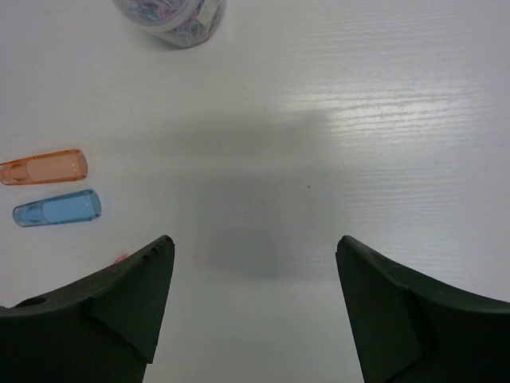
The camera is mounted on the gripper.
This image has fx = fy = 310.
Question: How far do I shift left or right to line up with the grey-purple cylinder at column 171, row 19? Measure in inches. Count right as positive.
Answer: -2.0

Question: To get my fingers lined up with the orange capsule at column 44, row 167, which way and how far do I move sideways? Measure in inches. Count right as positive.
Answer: -7.1

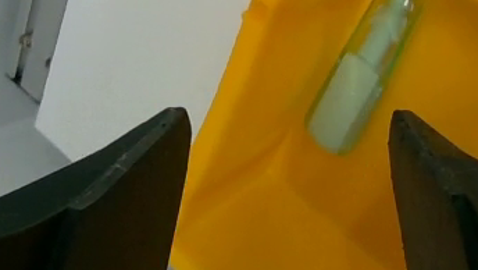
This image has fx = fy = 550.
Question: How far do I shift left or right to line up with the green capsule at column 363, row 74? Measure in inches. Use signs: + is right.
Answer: 1.2

